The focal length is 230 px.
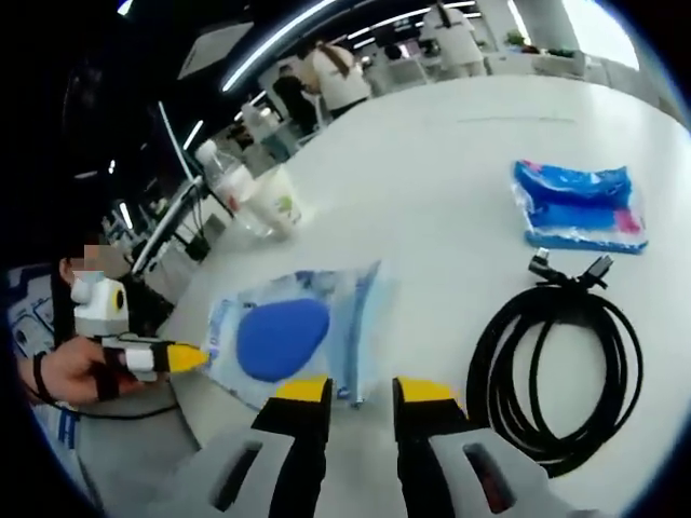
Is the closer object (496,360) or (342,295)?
(496,360)

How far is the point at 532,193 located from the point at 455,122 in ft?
0.88

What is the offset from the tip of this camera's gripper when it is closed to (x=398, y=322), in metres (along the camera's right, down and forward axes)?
(0.018, -0.020, 0.021)

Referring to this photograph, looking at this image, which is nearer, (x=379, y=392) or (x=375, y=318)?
(x=379, y=392)

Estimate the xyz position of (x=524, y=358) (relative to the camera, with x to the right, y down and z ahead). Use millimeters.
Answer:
(93, 49, 94)

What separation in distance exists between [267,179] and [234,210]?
0.07 metres

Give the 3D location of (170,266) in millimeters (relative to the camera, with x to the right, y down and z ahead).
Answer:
(-1299, -22, 1213)

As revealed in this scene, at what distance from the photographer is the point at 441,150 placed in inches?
10.43

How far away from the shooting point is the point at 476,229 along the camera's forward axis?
0.16 m

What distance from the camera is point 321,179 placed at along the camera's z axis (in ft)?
1.25

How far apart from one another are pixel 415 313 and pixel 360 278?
0.168 ft

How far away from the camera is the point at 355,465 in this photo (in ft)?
0.32

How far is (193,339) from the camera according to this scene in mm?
268

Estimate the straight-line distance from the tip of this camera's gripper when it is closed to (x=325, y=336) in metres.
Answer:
0.04

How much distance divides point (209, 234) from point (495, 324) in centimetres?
184.3

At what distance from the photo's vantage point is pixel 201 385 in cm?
19.9

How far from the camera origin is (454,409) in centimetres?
7.0

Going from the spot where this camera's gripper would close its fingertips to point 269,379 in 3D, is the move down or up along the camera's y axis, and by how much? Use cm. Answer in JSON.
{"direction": "down", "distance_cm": 3.0}

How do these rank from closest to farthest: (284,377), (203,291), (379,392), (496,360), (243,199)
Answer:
(496,360), (379,392), (284,377), (243,199), (203,291)

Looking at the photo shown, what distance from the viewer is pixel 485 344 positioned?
3.89 inches

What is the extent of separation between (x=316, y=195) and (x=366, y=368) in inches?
11.12

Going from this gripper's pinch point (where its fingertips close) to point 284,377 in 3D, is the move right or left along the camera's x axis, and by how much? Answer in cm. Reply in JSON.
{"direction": "left", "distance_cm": 6.3}

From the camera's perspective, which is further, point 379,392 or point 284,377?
point 284,377

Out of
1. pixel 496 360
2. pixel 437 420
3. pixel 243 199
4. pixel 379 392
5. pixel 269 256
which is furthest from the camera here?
pixel 269 256

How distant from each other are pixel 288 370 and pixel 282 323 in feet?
0.14

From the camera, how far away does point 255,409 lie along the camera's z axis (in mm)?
151

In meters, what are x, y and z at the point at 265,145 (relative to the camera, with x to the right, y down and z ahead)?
(-1.521, -2.085, 3.219)
